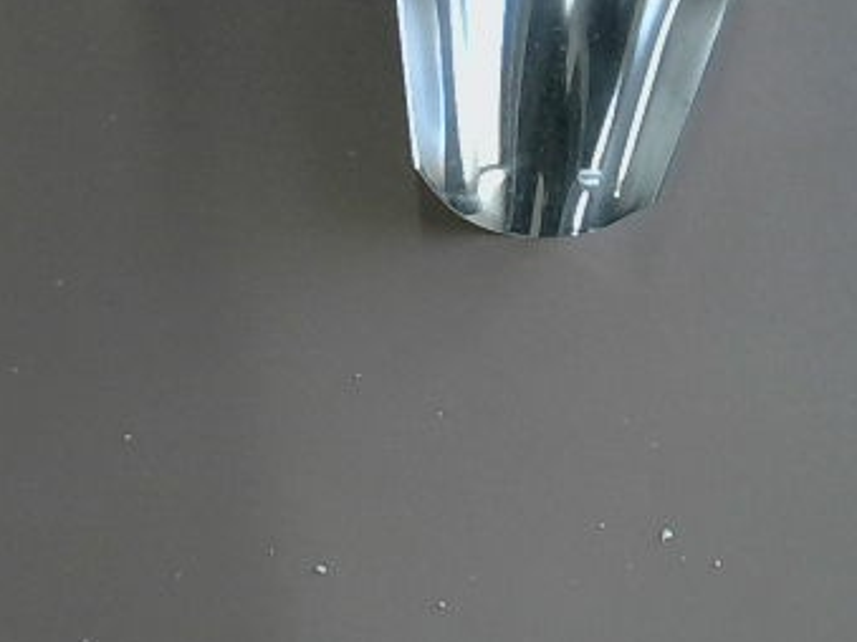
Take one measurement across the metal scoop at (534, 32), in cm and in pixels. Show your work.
True size: about 8.4 cm
Edges: (400, 32), (716, 32)
Apparent size = 716 - 400 = 316 px
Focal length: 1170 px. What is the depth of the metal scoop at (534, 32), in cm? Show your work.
Distance from the camera = focal length * true size / apparent size = 1170 * 8.4 / 316 = 31.1 cm
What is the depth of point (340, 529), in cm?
34.4
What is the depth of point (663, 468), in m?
0.34
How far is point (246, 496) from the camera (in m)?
0.34
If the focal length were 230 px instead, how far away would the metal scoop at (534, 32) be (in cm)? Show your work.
Distance from the camera = focal length * true size / apparent size = 230 * 8.4 / 316 = 6.1 cm
